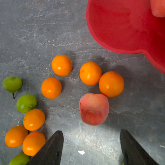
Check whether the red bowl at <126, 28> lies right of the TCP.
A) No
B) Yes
B) Yes
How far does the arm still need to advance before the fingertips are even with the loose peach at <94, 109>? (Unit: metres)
0.022m
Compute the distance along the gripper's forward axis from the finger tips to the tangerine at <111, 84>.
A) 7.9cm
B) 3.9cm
B) 3.9cm
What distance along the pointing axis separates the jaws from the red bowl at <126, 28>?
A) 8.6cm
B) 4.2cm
A) 8.6cm
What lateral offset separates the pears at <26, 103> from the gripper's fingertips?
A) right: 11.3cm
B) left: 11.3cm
B) left: 11.3cm
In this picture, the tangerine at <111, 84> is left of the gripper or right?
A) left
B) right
B) right
